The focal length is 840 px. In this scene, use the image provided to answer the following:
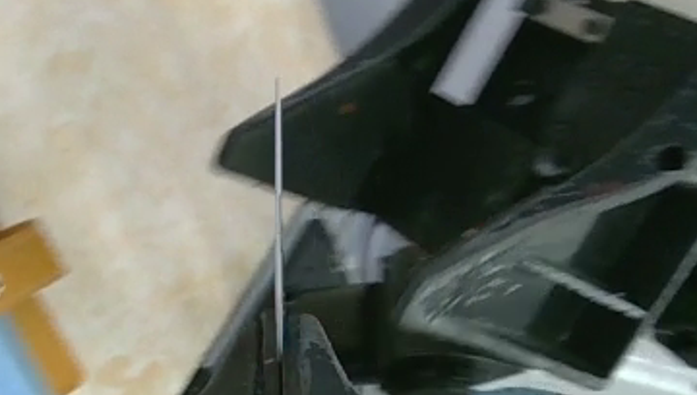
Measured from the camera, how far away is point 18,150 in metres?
0.352

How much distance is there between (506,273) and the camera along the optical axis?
20.6cm

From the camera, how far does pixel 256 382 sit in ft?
0.352

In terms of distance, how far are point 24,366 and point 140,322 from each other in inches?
5.46

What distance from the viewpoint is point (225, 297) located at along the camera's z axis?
1.592 feet

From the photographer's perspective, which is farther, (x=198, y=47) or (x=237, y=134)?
(x=198, y=47)

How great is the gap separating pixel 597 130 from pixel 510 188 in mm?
31

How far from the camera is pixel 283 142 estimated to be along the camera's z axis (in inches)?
9.87

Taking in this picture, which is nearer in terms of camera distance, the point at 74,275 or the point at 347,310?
the point at 74,275

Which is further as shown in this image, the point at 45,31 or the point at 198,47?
the point at 198,47

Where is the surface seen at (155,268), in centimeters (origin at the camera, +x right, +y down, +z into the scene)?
(-10.1, 3.7, 42.9)

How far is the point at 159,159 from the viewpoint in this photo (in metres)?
0.446

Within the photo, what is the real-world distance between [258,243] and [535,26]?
0.936 feet

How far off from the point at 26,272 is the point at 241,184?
0.261 meters

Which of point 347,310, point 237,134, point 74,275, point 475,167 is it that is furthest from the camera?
point 347,310

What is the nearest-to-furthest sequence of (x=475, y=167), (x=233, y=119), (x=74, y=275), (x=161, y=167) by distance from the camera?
(x=475, y=167) < (x=74, y=275) < (x=161, y=167) < (x=233, y=119)

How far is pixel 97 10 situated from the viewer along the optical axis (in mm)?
418

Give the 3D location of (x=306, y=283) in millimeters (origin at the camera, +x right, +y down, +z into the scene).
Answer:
(-29, 58, 559)

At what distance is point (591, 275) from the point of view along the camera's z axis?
0.231 meters

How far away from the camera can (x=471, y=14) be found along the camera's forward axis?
0.918 feet

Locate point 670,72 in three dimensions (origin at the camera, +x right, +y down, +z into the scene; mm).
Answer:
(89, -35, 243)

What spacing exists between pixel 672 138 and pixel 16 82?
0.878 feet

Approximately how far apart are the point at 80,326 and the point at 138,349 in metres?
0.043
